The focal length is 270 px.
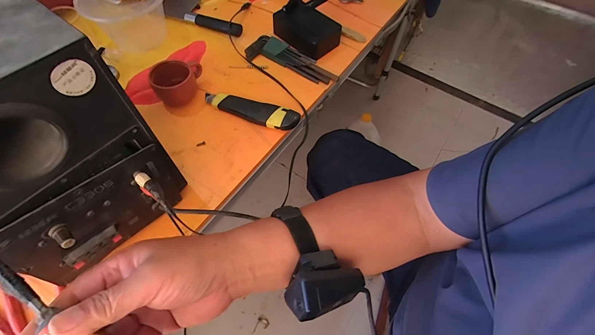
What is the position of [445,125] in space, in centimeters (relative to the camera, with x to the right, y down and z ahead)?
(59.1, -16.8, 108.5)

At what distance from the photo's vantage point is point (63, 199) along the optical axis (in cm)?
23.0

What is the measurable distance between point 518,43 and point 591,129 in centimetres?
136.9

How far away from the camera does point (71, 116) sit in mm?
208

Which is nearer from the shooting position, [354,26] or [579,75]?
[354,26]

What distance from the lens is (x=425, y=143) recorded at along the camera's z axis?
42.01 inches

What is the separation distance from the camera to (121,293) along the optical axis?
0.614ft

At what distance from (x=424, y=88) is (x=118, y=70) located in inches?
43.81

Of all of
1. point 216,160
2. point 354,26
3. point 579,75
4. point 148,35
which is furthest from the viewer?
point 579,75

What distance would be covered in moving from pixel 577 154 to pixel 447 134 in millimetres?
990

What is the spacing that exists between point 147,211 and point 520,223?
14.27 inches

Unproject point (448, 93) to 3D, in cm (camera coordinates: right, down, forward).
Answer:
(63.8, -30.9, 114.5)

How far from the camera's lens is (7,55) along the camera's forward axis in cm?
17.4

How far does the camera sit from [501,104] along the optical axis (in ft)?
3.609

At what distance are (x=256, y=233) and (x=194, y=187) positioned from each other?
167 millimetres

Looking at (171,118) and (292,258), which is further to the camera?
(171,118)

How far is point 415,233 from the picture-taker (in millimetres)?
278

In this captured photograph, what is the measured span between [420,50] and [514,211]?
1.167 m

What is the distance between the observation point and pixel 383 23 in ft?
1.857

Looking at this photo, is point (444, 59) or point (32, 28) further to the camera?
point (444, 59)

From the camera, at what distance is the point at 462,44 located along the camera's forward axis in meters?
1.196

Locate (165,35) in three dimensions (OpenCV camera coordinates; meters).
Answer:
(-0.255, -0.255, 0.526)

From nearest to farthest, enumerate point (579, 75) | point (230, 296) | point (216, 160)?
point (230, 296) → point (216, 160) → point (579, 75)
